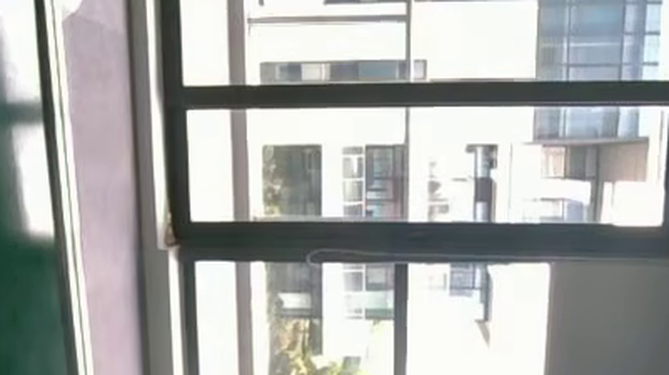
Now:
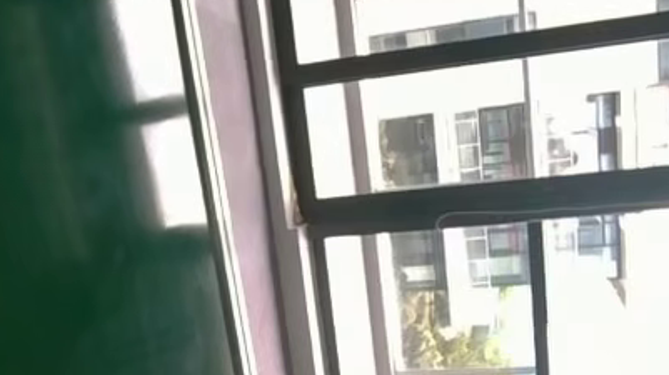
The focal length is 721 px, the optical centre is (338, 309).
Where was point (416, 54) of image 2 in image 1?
[303, 90]
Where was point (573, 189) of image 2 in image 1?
[440, 236]
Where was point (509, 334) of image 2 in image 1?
[378, 366]
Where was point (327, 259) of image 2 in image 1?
[196, 281]
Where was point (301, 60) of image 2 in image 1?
[186, 82]
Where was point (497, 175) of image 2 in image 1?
[378, 212]
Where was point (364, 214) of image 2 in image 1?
[239, 240]
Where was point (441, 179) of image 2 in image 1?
[324, 210]
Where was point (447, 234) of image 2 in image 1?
[325, 265]
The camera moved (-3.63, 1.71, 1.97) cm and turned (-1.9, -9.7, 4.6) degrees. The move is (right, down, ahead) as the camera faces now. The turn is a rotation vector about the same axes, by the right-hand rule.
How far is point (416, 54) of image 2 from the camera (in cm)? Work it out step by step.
Same point in image 1: (303, 90)
Lens distortion: small
Corrected for the turn = (303, 90) rotated by (1.9, 9.7, -4.6) degrees = (407, 61)
Parallax in x = 407 - 416 = -9 px, too small to triangulate
Estimated depth ≈ 320.5 cm
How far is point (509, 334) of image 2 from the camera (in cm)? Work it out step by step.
Same point in image 1: (378, 366)
Lens distortion: small
Corrected for the turn = (378, 366) rotated by (1.9, 9.7, -4.6) degrees = (506, 335)
Parallax in x = 506 - 509 = -3 px, too small to triangulate
Estimated depth ≈ 338.3 cm
